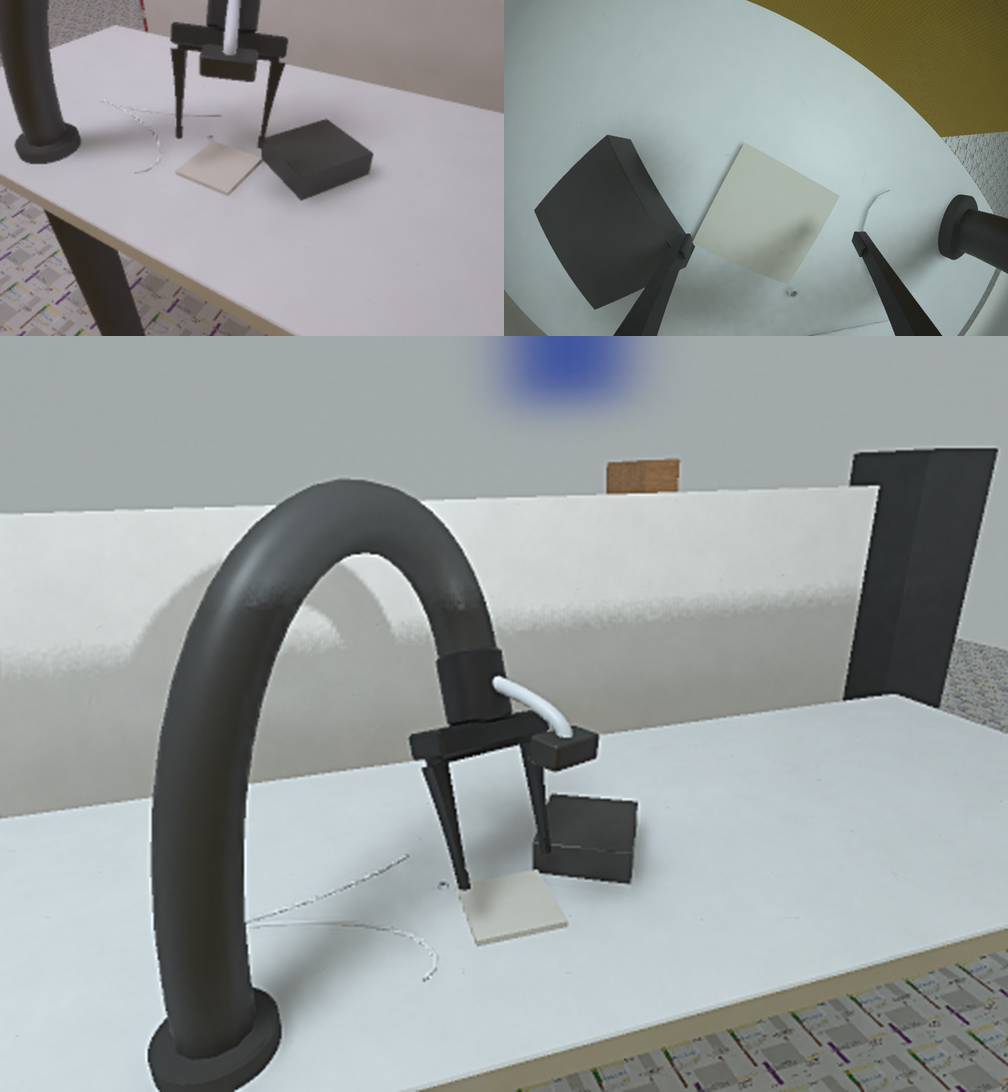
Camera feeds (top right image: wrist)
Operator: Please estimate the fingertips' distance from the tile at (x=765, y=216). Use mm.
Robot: 36 millimetres.
